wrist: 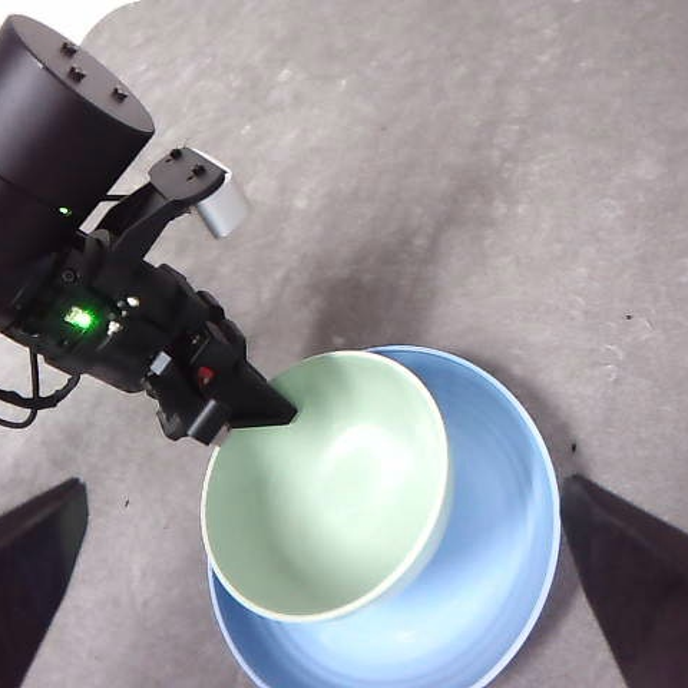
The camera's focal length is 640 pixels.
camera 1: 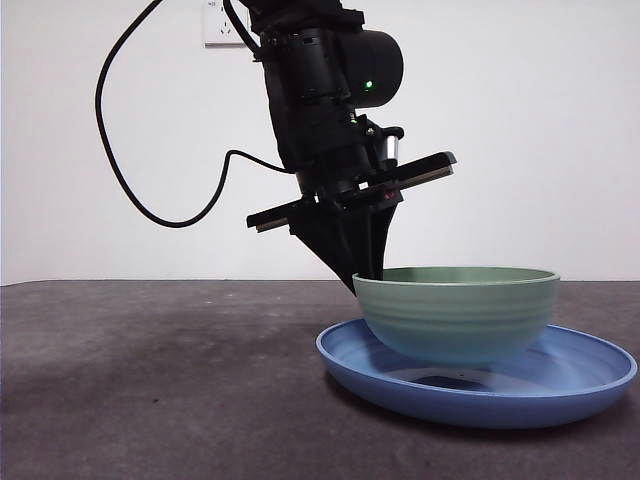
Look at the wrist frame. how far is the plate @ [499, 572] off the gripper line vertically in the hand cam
147mm down
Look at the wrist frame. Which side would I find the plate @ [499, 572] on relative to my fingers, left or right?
right
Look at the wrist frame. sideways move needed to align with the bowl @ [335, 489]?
5mm right
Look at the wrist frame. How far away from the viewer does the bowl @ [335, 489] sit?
about 356mm
